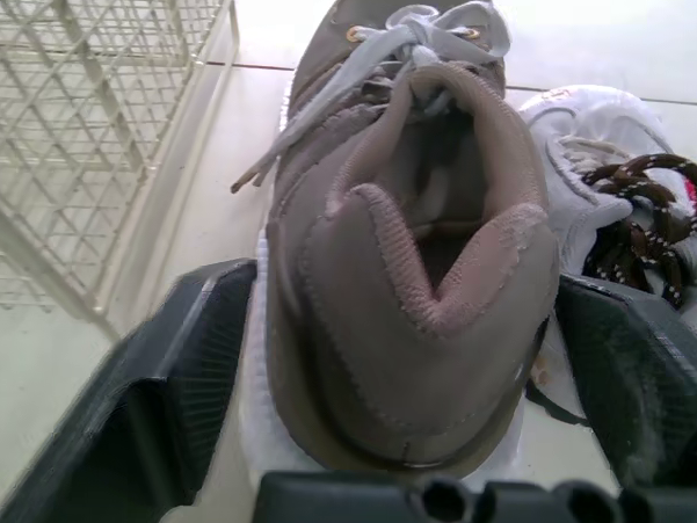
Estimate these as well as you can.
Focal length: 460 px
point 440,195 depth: 0.10 m
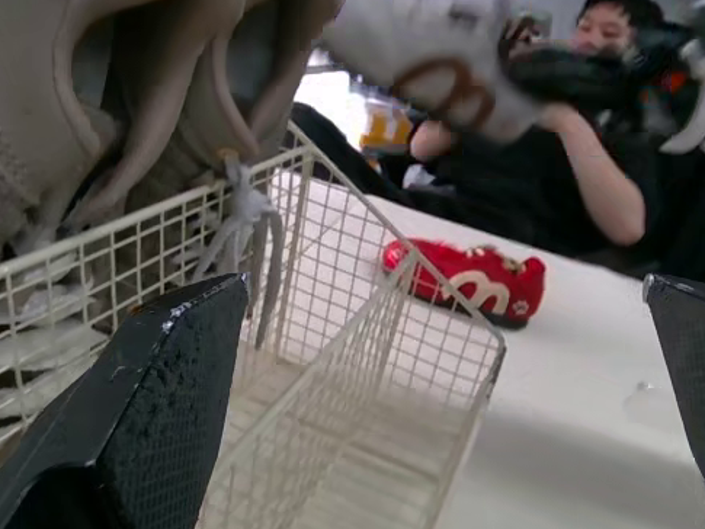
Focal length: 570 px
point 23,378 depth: 0.20 m
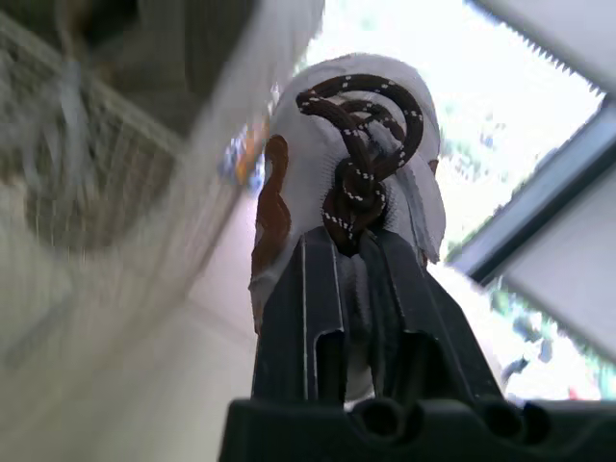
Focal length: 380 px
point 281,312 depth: 0.07 m
